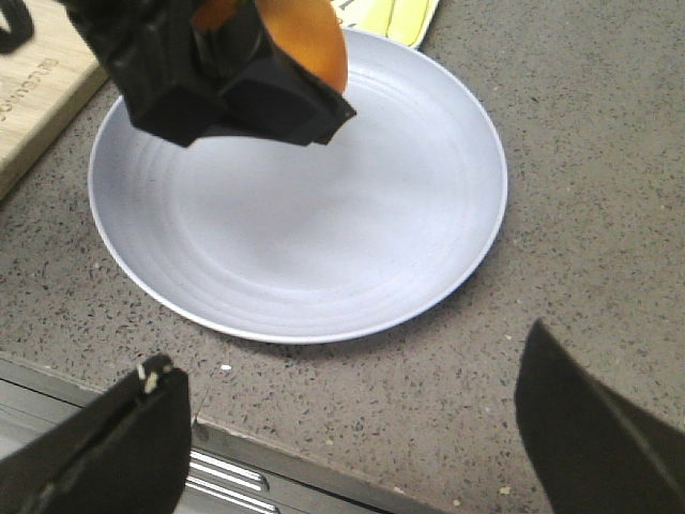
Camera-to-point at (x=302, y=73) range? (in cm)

19.1 cm

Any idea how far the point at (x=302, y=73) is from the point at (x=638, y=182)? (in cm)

24.6 cm

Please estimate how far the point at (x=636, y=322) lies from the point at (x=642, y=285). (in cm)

2.5 cm

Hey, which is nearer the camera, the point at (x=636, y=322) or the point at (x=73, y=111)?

the point at (x=636, y=322)

